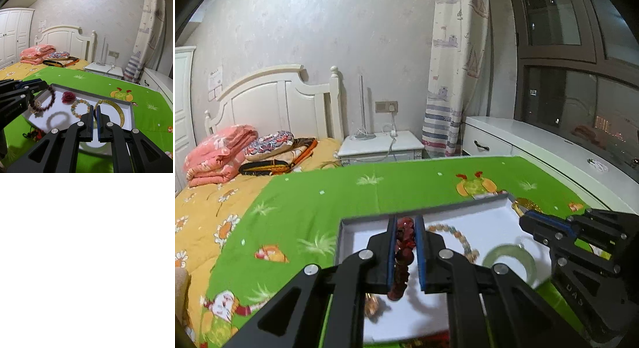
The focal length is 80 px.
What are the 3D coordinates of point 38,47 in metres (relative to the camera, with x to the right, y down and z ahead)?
(-0.901, -0.722, 1.198)

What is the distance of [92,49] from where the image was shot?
4.256 feet

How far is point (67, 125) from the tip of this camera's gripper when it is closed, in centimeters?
10.4

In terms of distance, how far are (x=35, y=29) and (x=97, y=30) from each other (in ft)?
5.620

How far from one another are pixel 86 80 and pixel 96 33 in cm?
116.3

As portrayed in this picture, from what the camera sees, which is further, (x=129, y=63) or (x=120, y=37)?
(x=120, y=37)

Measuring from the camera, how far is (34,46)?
1432mm

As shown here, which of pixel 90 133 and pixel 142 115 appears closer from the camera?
pixel 90 133

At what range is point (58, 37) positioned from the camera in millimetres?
1368

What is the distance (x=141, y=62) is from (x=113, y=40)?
2.231 feet

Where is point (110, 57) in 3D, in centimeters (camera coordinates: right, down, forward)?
(40.5, -49.4, 129.0)

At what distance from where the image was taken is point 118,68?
1234 mm

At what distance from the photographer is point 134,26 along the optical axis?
0.898 metres

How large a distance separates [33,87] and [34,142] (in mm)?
130

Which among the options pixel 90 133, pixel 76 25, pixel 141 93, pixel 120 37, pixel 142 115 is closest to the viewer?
pixel 90 133

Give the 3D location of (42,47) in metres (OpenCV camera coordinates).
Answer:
(-0.802, -0.707, 1.214)

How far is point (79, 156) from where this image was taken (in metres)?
0.122

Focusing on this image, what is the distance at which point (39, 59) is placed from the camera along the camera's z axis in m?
1.173

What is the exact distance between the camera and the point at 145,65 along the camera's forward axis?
0.703 m

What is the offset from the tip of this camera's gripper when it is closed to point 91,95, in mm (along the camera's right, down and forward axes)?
(3, -9, 137)

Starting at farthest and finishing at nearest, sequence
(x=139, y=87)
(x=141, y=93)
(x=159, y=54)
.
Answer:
(x=159, y=54)
(x=139, y=87)
(x=141, y=93)

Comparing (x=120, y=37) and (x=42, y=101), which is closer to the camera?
(x=42, y=101)

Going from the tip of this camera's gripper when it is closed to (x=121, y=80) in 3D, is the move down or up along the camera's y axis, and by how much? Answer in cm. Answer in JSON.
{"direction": "up", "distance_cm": 7.1}

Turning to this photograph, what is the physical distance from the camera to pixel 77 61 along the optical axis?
128.4 centimetres

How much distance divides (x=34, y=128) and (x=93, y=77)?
1.230ft

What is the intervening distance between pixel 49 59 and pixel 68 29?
27.59 inches

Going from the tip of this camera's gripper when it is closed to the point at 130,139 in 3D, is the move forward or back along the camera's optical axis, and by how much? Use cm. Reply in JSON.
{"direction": "back", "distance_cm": 7.1}
